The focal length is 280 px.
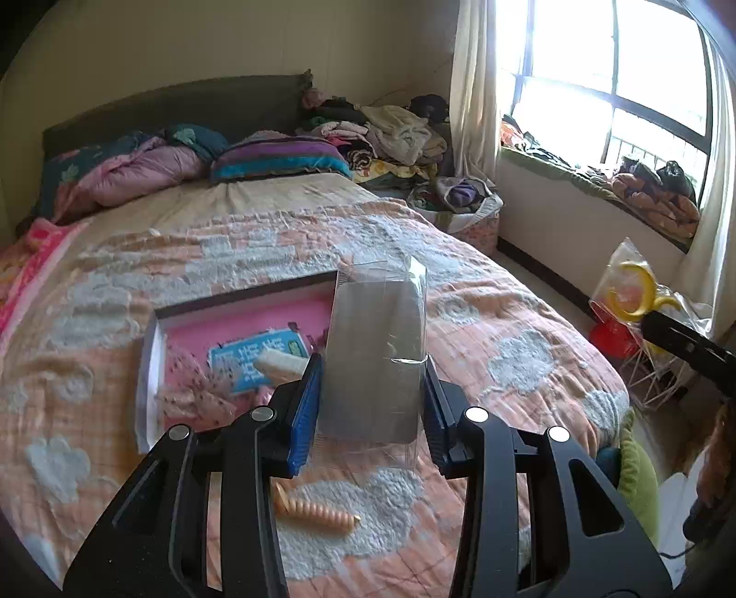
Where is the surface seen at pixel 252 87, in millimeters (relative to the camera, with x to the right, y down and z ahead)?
(-805, -1444, 1483)

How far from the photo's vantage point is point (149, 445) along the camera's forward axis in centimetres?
17.8

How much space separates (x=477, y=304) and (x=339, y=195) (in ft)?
2.080

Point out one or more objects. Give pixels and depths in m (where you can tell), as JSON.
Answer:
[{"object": "open tray", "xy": [152, 368], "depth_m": 0.259}, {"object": "bed", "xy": [506, 322], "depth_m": 0.421}, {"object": "clear plastic box", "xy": [375, 359]}, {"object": "spiral hair tie", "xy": [318, 511]}]

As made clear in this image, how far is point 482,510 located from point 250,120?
212.0cm

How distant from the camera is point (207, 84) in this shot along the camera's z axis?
1.337 meters

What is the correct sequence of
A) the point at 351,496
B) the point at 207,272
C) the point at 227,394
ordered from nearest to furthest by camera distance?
the point at 351,496
the point at 227,394
the point at 207,272

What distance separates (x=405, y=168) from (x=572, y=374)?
1636 mm

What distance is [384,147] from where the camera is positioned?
1596mm

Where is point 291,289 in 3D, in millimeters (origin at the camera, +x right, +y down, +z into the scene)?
(-113, -6, 411)

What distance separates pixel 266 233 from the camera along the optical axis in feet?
2.026

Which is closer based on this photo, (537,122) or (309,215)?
(309,215)

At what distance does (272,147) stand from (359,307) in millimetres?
1192

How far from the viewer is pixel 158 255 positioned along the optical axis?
0.472 meters

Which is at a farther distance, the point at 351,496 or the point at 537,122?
the point at 537,122

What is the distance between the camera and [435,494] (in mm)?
208

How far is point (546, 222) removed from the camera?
4.700 ft

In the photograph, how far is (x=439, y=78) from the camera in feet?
5.457
